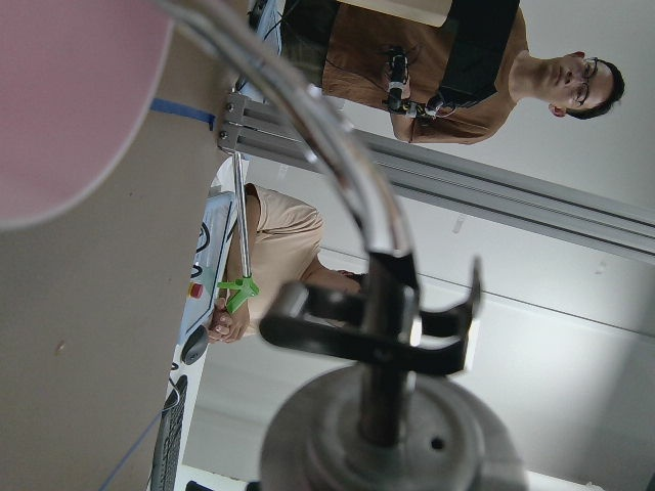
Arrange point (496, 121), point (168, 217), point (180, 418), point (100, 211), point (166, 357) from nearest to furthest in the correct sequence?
point (100, 211) < point (168, 217) < point (166, 357) < point (180, 418) < point (496, 121)

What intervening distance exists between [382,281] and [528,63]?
5.110 feet

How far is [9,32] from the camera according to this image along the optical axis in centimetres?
11.8

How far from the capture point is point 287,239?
1.439 metres

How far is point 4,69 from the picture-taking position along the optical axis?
0.115 meters

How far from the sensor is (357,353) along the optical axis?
17.2 centimetres

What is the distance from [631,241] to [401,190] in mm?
278

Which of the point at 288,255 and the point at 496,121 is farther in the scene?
the point at 496,121

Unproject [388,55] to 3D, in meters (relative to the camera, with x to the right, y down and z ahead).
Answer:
(0.183, -0.579, 1.454)

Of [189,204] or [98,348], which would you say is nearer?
[98,348]

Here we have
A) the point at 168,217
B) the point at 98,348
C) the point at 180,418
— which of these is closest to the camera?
the point at 98,348

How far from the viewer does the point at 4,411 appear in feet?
0.944

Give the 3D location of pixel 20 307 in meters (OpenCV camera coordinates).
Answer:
(-0.181, 0.037, 0.277)

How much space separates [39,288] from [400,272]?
0.773ft

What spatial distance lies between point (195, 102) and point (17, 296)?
0.865 ft

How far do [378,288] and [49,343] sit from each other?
0.257 m

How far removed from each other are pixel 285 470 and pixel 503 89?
1.570m

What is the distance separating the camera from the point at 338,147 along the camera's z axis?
0.591ft

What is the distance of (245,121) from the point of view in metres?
0.545

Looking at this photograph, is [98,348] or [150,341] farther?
[150,341]

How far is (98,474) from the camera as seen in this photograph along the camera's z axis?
478 mm

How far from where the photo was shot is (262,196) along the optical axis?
4.487ft

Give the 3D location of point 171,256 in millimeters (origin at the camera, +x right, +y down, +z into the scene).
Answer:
(-174, 14, 523)
